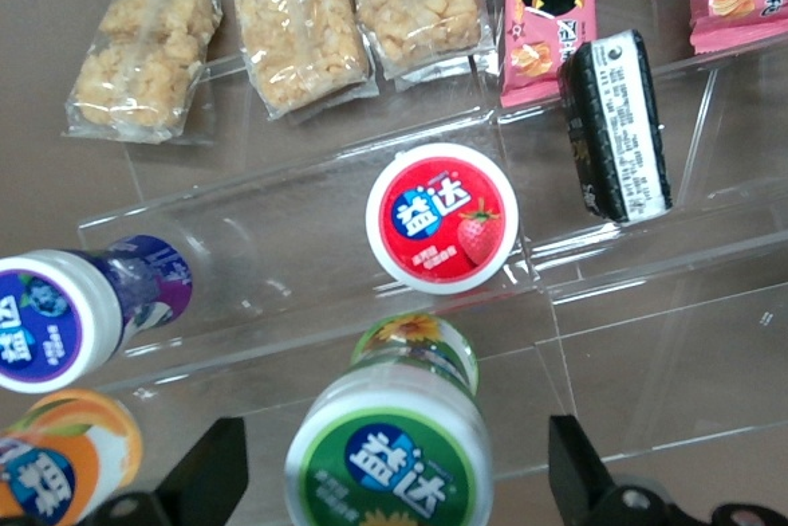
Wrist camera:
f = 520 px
Question: how far to the green gum at column 387, row 466 from the fingertips
Options: 2.6 cm | 0.6 cm | 1.2 cm | 0.3 cm
Answer: 2.6 cm

